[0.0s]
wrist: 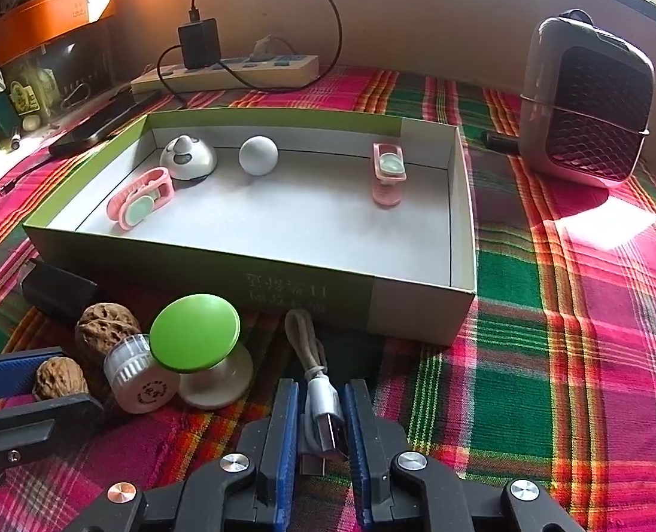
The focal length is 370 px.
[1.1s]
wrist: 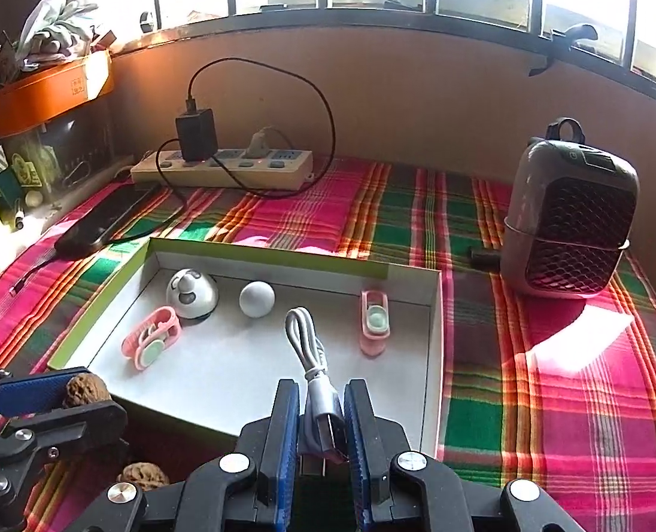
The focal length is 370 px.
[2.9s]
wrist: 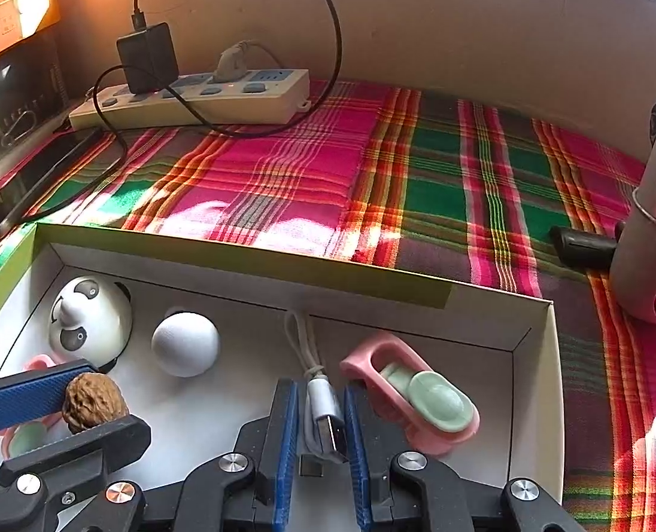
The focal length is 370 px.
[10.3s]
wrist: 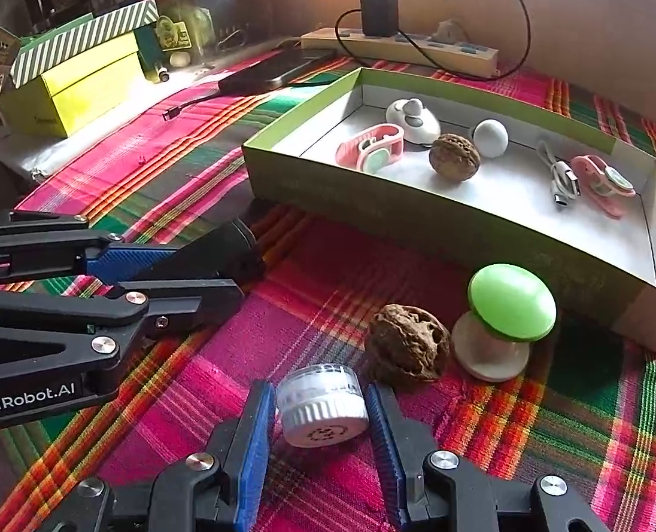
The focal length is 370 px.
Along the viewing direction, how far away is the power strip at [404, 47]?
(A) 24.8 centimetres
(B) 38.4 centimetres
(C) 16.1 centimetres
B
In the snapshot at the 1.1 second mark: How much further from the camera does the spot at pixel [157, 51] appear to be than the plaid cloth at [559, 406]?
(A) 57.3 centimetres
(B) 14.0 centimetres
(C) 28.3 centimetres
C
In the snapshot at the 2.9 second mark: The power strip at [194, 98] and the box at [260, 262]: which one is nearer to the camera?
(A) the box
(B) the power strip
A
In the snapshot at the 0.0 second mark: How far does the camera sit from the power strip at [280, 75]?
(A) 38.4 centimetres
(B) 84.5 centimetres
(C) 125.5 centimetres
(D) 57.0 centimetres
A
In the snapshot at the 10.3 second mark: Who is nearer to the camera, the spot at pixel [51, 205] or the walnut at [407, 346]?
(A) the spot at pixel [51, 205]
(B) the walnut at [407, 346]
B
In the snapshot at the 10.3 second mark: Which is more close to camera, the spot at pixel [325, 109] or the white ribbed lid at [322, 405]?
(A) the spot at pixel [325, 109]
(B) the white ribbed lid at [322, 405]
B
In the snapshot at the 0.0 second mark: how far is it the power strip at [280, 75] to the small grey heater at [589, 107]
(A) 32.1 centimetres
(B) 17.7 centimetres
A
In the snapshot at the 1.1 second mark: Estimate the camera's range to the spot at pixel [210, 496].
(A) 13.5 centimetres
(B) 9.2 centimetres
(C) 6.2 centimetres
C
